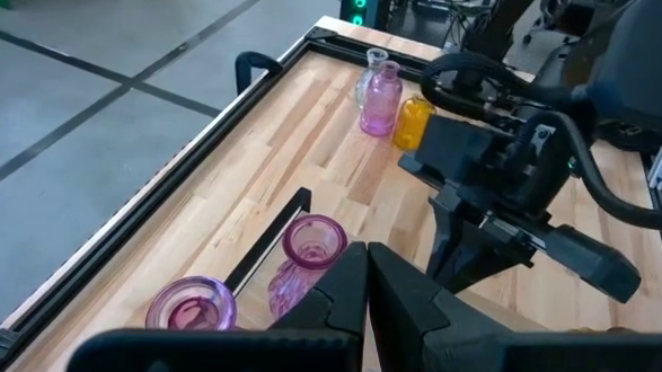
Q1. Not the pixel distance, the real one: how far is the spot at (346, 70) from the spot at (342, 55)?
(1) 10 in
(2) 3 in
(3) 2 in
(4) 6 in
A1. 3

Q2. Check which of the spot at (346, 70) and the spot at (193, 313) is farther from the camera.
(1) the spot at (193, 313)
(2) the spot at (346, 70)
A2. 2

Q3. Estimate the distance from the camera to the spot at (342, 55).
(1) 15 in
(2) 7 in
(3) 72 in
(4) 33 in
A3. 4

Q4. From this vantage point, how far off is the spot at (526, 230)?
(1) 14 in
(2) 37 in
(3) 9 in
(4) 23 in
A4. 3

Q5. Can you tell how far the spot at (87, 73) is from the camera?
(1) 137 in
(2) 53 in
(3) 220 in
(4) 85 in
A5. 4

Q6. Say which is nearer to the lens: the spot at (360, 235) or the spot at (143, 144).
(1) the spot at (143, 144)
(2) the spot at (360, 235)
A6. 2

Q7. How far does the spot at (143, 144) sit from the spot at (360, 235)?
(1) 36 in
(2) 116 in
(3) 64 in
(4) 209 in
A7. 3

